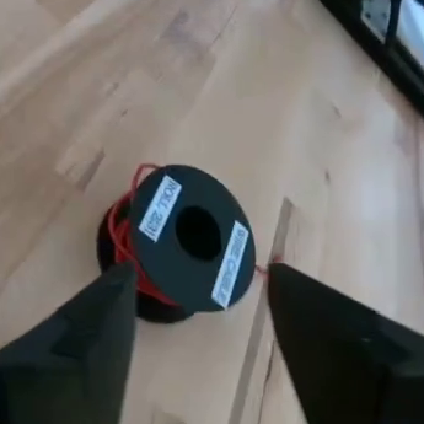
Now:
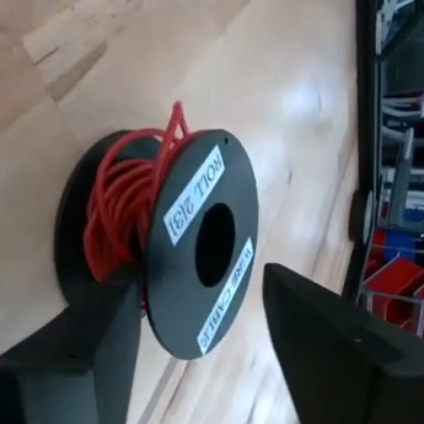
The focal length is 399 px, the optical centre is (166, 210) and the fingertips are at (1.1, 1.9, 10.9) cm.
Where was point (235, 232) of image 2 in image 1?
[216, 221]
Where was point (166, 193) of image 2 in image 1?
[135, 214]
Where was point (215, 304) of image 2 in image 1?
[219, 271]
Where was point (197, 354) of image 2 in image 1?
[217, 307]
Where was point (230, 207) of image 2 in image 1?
[201, 206]
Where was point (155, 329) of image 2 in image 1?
[163, 293]
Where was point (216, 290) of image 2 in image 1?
[216, 262]
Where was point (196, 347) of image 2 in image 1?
[213, 302]
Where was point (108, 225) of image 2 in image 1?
[117, 242]
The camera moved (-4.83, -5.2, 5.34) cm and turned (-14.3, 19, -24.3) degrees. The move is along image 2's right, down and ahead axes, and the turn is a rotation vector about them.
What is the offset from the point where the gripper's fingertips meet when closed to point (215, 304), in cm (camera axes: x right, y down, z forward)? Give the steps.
Same point in image 1: (219, 271)
Lens distortion: small
With the camera's turn undone = (219, 271) rotated by (14.3, -19, 24.3) degrees = (80, 161)
Disparity in y = 161 - 304 = -143 px
Pixels from centre = 161 - 210 = -49 px
Depth = (focal length · move down - pixels from centre · move ahead) / disparity = (399 · (-5.2) - (-49) · 5.34) / (-143) = (-2074.8 - (-261.66)) / (-143) = -1813.14 / (-143) = 12.7 cm
Right of the camera = (x - centre x) · depth / focal length = (215 - 166) · 12.7 / 399 = 1.6 cm
Down from the camera = (y - centre y) · depth / focal length = (304 - 210) · 12.7 / 399 = 3.0 cm
Offset = (right, down, depth) - fingertips = (1.6, 3.0, 12.7) - (1.1, 1.9, 10.9) = (0.5, 1.1, 1.8) cm
Between the fingers? maybe
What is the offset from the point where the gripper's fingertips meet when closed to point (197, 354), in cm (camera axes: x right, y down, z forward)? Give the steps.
Same point in image 1: (217, 307)
Lens distortion: small
With the camera's turn undone = (217, 307) rotated by (14.3, -19, 24.3) degrees = (63, 193)
Disparity in y = 193 - 354 = -161 px
Pixels from centre = 193 - 210 = -17 px
Depth = (focal length · move down - pixels from centre · move ahead) / disparity = (399 · (-5.2) - (-17) · 5.34) / (-161) = (-2074.8 - (-90.78)) / (-161) = -1984.02 / (-161) = 12.3 cm
Right of the camera = (x - centre x) · depth / focal length = (197 - 166) · 12.3 / 399 = 1.0 cm
Down from the camera = (y - centre y) · depth / focal length = (354 - 210) · 12.3 / 399 = 4.4 cm
Offset = (right, down, depth) - fingertips = (1.0, 4.4, 12.3) - (1.1, 1.9, 10.9) = (-0.1, 2.5, 1.4) cm
Between the fingers? no
